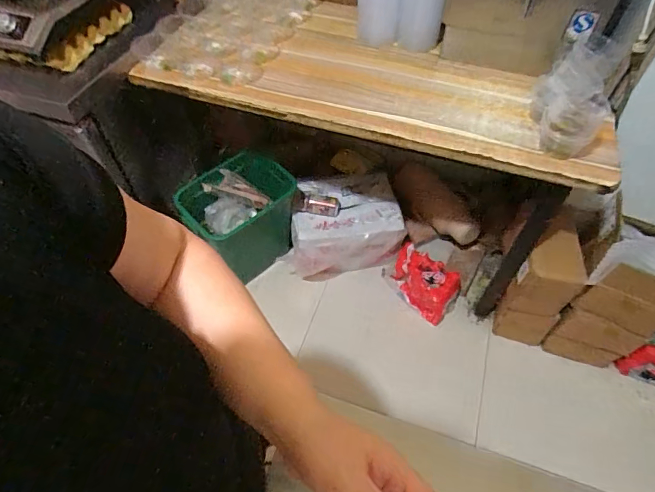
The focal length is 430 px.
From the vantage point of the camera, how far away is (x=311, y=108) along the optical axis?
991 mm

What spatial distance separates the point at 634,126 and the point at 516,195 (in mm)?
372

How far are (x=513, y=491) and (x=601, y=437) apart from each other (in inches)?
35.63

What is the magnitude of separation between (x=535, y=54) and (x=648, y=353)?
0.94 m

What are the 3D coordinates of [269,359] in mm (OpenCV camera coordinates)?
(-47, 92, 359)

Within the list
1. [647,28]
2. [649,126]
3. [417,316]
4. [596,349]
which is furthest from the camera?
[417,316]

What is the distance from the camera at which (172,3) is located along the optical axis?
115.1 cm

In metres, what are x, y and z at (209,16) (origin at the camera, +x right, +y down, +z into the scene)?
(-0.328, -0.641, 1.165)

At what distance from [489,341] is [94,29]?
143.6cm

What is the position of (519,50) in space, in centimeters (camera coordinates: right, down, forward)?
(47.8, -48.8, 102.4)

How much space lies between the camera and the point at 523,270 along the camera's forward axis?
1185mm

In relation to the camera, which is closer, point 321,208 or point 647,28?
point 647,28

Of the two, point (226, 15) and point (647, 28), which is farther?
point (226, 15)

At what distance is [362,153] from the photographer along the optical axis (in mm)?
1500

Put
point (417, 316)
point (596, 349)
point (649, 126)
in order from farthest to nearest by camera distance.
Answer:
point (417, 316) > point (596, 349) > point (649, 126)

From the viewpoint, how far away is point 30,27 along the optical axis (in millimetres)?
883

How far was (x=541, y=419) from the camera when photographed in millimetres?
1301

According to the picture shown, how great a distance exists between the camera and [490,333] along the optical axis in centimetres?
142.3

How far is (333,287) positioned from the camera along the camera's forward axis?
1551 mm

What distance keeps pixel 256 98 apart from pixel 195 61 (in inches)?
9.02

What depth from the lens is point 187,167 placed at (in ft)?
4.31

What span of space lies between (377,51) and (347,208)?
51.6cm

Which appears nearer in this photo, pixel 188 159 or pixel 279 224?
pixel 188 159
